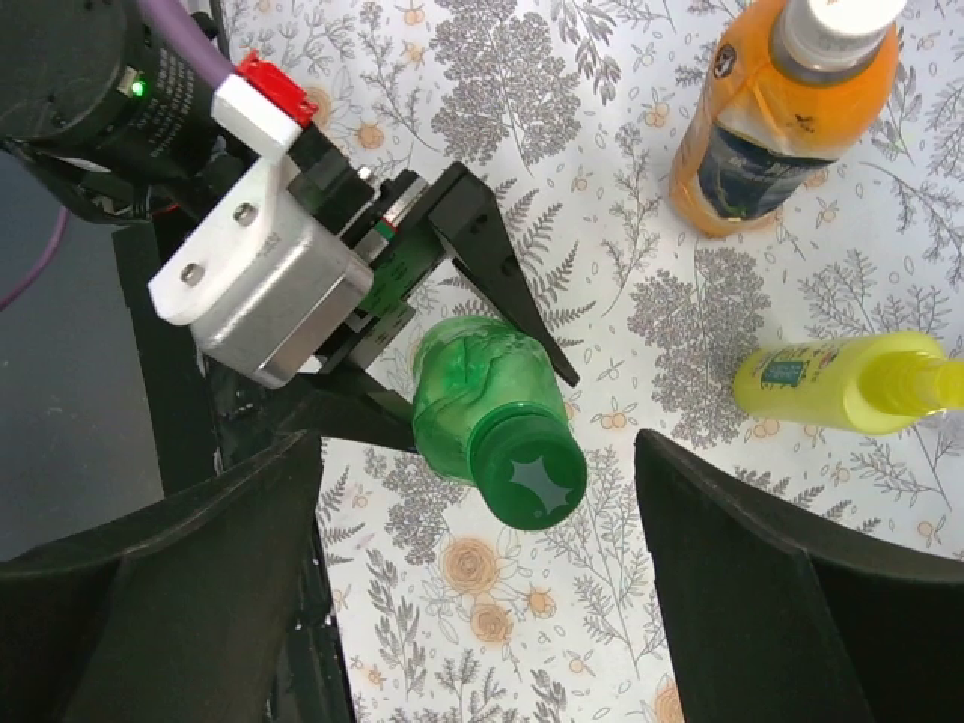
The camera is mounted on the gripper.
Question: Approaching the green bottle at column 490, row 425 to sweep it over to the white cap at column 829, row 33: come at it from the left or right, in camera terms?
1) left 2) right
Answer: 1

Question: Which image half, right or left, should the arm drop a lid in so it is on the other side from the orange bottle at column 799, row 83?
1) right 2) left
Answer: 2

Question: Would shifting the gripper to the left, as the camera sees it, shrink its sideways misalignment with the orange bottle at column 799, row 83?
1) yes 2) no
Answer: 2

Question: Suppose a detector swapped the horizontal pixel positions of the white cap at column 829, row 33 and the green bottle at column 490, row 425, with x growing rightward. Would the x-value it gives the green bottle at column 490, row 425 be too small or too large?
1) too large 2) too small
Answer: 1

